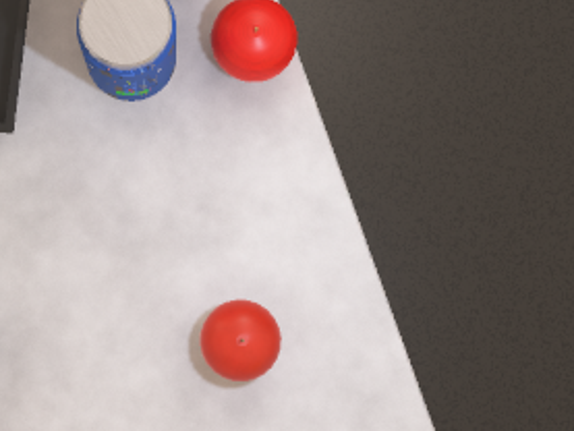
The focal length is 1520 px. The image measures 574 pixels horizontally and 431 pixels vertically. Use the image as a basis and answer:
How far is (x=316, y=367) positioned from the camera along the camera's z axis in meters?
1.200

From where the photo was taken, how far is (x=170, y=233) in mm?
1200

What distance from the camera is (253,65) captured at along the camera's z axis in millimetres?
1161

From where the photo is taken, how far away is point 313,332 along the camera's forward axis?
1.202 m
